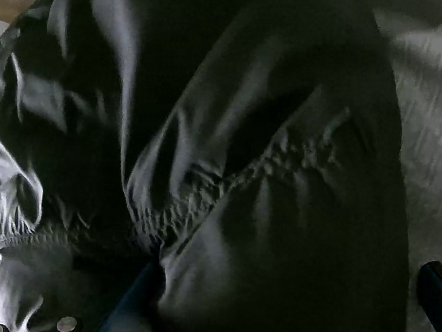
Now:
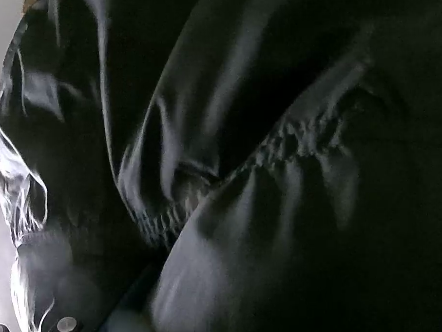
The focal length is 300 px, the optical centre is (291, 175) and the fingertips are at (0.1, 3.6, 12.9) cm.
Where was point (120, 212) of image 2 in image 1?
[112, 217]
